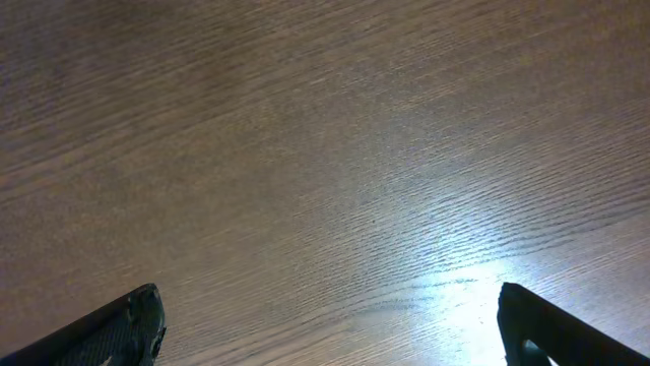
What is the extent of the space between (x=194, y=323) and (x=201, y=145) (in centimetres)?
12.1

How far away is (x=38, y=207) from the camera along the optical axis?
7.63 inches

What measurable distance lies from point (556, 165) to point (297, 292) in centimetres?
19.8

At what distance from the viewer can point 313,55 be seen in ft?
0.628

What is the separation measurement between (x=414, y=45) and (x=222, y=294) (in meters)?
0.200

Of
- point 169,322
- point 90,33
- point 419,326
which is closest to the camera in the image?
point 90,33

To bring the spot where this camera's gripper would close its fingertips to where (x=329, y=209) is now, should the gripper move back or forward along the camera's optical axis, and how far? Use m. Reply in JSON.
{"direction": "forward", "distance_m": 0.119}

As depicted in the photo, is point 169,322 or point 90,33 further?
point 169,322

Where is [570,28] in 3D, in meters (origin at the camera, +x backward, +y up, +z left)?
(-0.205, 0.096, -0.156)

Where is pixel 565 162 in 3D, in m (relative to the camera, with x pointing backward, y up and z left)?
(-0.225, 0.013, -0.168)

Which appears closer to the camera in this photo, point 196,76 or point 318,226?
point 196,76

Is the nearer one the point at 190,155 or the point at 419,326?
the point at 190,155

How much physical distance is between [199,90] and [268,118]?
4.2 cm

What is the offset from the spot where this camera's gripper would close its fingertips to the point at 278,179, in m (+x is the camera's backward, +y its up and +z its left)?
(-0.111, 0.036, 0.027)

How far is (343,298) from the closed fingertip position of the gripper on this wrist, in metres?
0.143

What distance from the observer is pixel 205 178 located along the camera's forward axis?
20.1 centimetres

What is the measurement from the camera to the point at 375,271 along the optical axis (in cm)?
22.8

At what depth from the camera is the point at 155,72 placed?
0.605ft

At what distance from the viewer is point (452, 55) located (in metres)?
0.200

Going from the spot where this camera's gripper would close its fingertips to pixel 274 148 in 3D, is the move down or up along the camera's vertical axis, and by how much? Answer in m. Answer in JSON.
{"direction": "up", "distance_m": 0.055}

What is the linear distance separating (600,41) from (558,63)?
1.20 inches

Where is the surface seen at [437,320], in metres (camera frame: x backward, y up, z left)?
(-0.242, -0.103, -0.085)

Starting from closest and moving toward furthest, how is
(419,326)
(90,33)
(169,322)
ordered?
(90,33) < (169,322) < (419,326)

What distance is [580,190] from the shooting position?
23.1cm

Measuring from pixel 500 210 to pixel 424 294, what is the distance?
0.079 metres

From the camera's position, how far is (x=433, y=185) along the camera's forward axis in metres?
0.218

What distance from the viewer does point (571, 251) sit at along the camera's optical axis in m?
0.242
